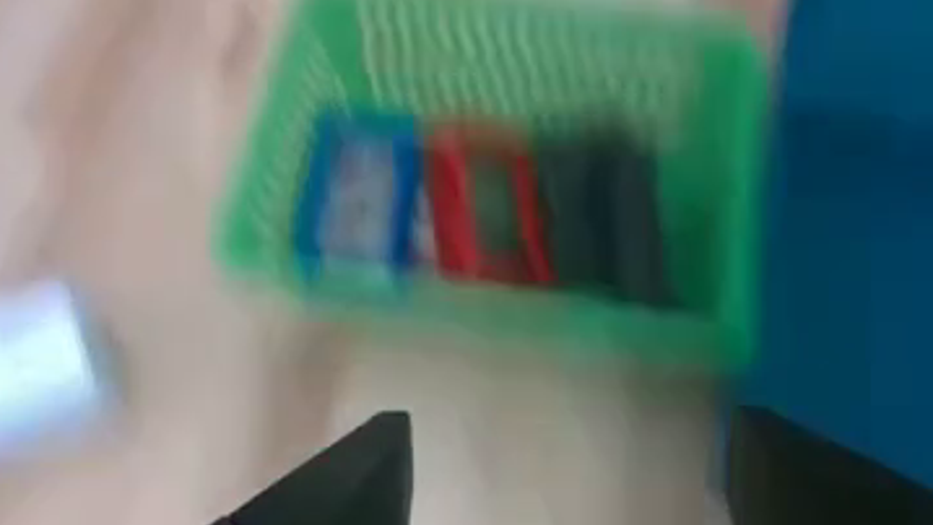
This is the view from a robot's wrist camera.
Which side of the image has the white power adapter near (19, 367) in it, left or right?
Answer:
left
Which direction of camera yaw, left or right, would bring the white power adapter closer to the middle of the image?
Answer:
left
